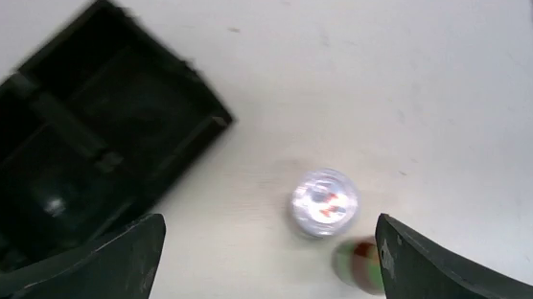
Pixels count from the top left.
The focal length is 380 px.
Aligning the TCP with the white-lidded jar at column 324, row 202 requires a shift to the right.
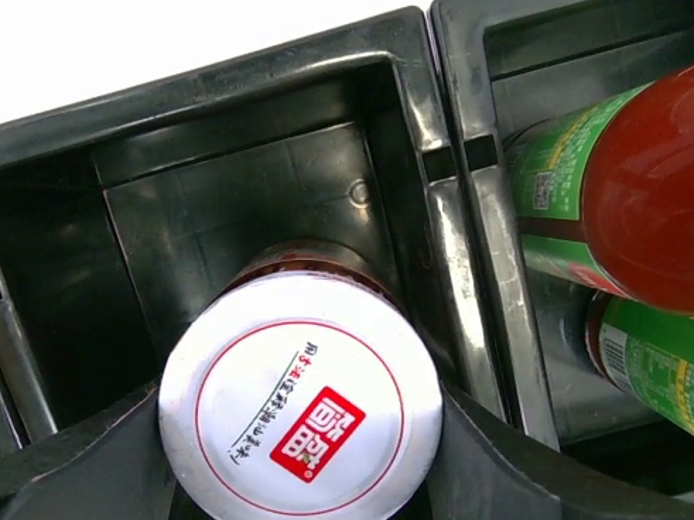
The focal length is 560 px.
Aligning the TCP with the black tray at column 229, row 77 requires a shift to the left.
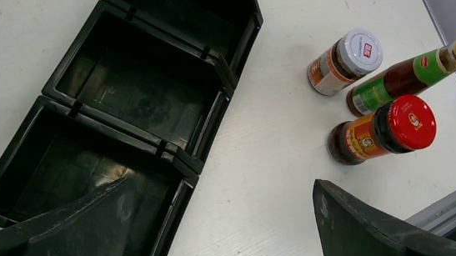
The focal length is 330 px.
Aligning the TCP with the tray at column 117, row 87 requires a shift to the left.
